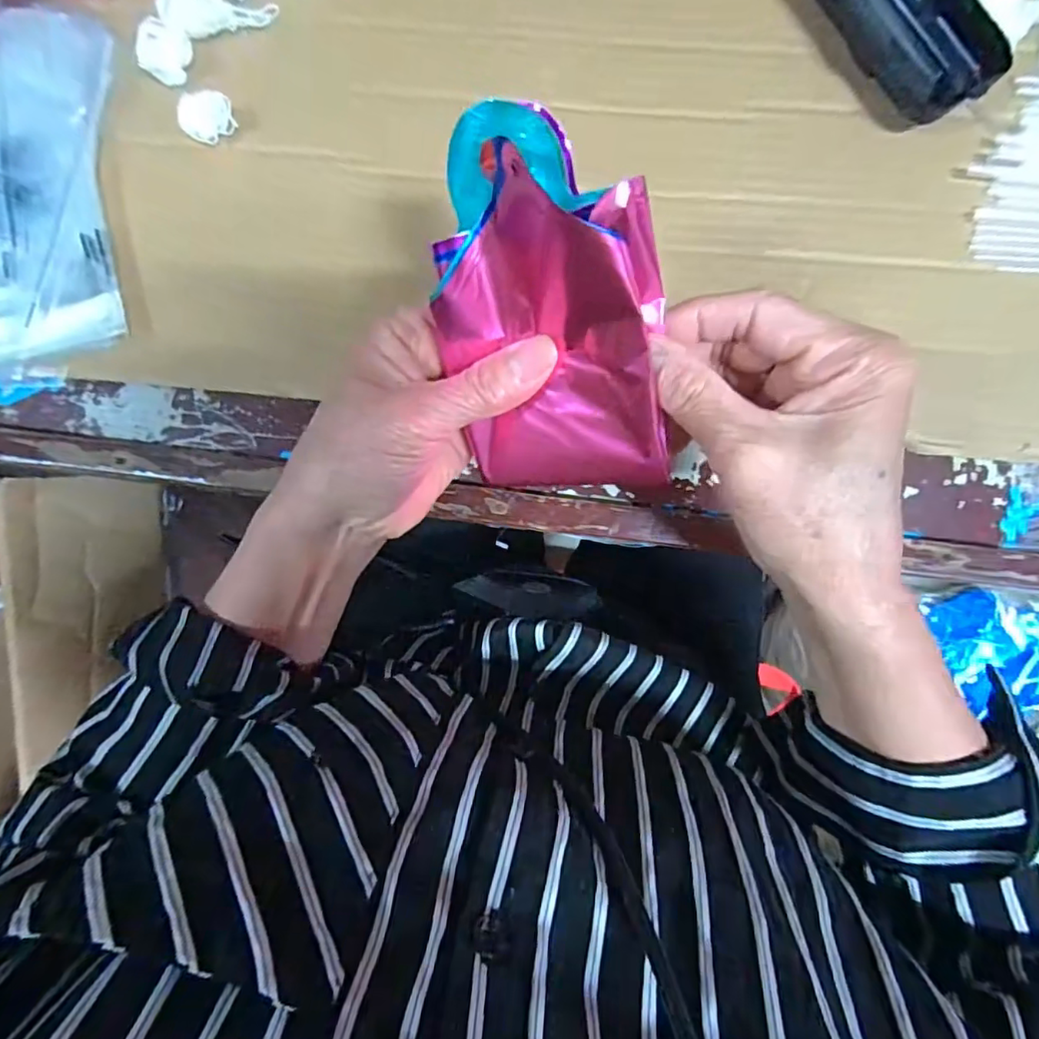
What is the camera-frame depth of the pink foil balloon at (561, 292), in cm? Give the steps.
Edges: (536, 104), (549, 487)
Physical span across the view ~ 14.9 cm
Span in the image = sqrt((549 - 536)**2 + (487 - 104)**2) = 383 px
Focal length ~ 580 px
Depth = focal length * physical span / span in the image = 580 * 14.9 / 383 = 22.6 cm
